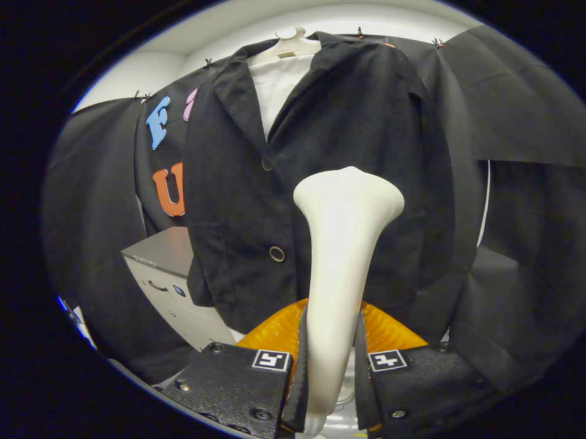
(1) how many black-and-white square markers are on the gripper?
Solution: two of them
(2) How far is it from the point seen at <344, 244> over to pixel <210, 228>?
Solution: Around 22.2 centimetres
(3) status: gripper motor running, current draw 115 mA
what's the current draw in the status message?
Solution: the current draw is 115 mA.
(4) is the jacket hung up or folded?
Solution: it's hung up on a hanger.
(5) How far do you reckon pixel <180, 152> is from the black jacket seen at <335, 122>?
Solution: Around 94.4 centimetres
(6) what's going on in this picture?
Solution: a gripper is holding a smooth white object with a flared top in front of a dark jacket on a hanger, with dark cloth and some colorful letters behind it.
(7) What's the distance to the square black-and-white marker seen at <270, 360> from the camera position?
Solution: Around 5.9 centimetres
